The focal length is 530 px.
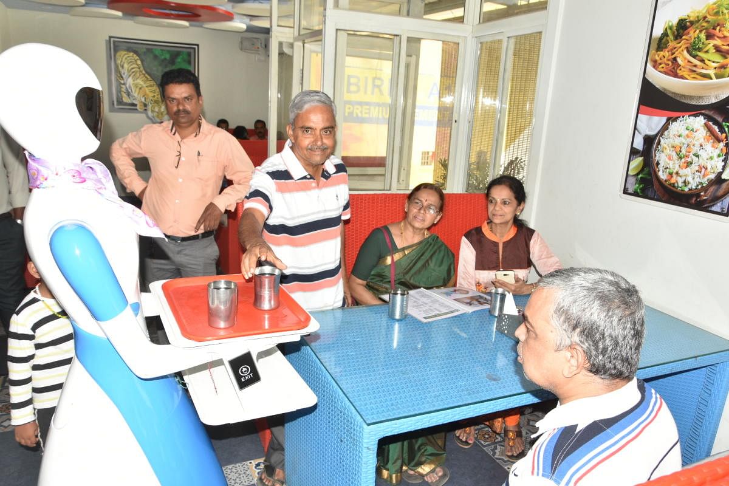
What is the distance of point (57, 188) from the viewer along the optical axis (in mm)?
1250

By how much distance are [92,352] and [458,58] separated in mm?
3729

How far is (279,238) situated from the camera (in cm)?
209

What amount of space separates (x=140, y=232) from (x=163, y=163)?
169cm

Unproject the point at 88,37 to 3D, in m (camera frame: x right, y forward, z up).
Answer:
(-4.85, 9.41, 3.62)

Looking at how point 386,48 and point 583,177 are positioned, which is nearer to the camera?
point 583,177

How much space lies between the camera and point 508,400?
158cm

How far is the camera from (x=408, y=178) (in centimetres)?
486

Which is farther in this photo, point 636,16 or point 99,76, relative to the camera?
point 99,76

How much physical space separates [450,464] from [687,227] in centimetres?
153

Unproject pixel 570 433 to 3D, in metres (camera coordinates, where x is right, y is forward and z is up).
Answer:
(0.40, 1.04, -0.37)

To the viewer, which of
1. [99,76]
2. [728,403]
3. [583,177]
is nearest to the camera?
[728,403]

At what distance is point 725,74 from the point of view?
7.18ft

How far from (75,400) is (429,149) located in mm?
3794

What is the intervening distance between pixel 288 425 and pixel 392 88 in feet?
10.7

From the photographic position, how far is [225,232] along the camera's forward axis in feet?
13.1

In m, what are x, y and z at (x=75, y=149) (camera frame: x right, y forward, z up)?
(-0.69, 1.27, 0.22)

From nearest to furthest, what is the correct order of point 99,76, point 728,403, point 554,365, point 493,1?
point 554,365 → point 728,403 → point 493,1 → point 99,76

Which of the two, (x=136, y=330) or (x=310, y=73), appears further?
(x=310, y=73)

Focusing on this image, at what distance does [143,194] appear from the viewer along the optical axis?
3.06m

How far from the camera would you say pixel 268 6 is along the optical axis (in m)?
8.11

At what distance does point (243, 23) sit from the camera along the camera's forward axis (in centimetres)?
977

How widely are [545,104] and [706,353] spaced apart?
1677 mm
